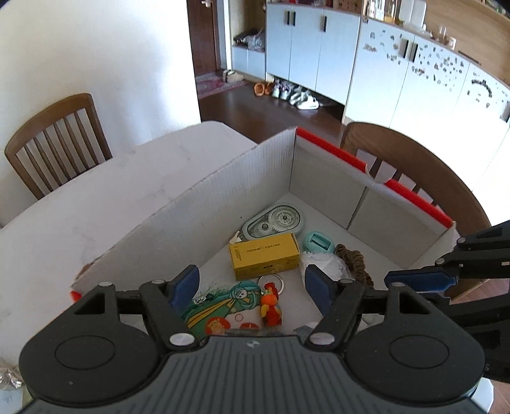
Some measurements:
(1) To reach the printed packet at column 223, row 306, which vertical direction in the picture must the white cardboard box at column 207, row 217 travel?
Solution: down
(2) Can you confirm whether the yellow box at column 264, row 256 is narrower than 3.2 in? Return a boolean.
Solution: true
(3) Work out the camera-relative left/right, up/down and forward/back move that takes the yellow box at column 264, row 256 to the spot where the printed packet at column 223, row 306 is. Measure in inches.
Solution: left by 1.5 in, down by 1.5 in, back by 1.5 in
